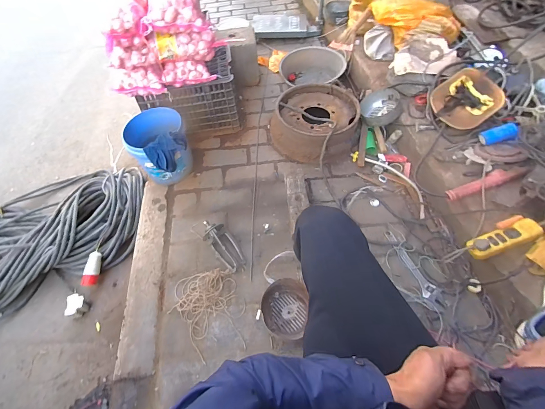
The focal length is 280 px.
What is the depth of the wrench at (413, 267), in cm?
96.1
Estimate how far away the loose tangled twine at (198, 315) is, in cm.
93.5
